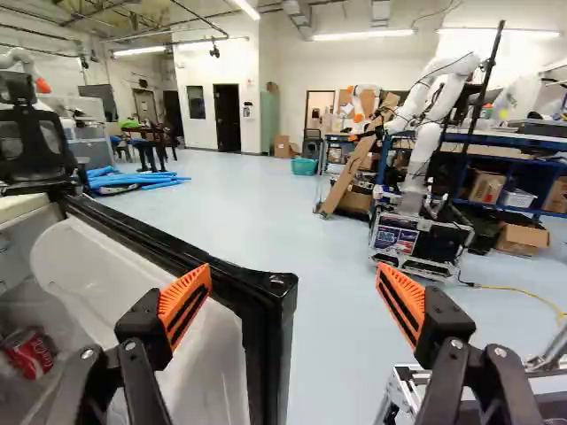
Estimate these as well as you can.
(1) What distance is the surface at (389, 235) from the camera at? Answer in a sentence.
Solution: It's 1.44 meters away.
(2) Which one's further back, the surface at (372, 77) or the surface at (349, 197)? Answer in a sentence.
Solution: The surface at (372, 77) is more distant.
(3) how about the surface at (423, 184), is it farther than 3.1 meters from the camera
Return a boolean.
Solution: false
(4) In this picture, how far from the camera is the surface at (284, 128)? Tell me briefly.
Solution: Looks like 6.46 meters.
